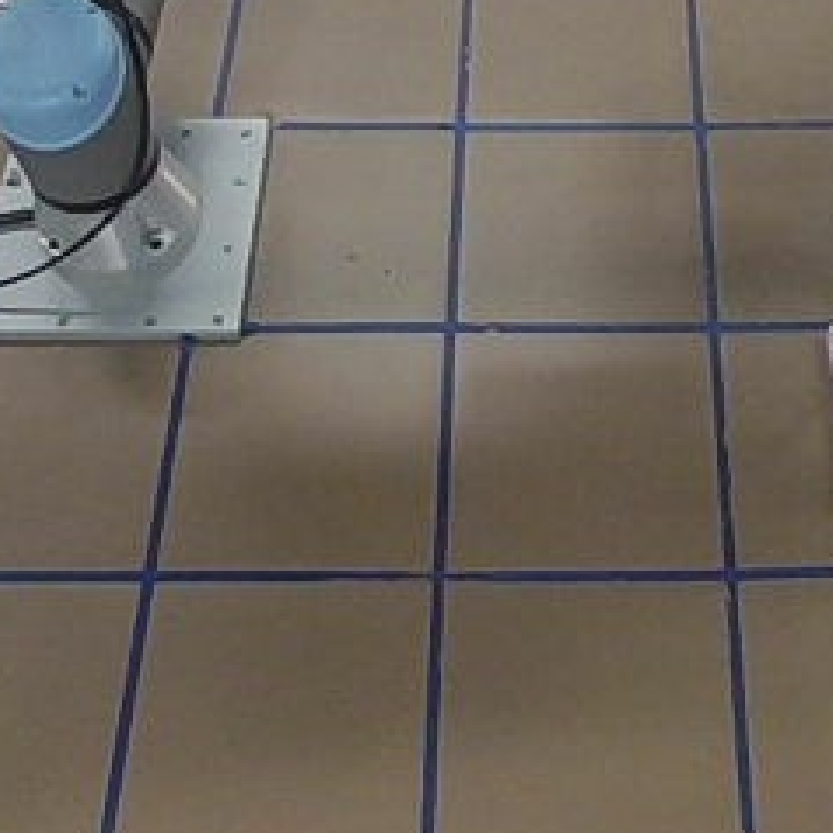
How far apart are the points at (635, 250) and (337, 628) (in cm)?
44.7
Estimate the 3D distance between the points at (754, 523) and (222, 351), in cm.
50.0
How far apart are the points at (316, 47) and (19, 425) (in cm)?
49.4
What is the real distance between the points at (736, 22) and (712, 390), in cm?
44.8
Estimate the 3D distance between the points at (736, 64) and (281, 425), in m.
0.600
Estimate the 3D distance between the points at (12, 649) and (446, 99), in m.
0.658
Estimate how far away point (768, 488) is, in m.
1.098
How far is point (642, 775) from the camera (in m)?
0.980
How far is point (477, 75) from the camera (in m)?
1.335
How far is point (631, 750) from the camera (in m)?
0.992
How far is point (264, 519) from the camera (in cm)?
108.9
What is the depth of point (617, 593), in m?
1.054
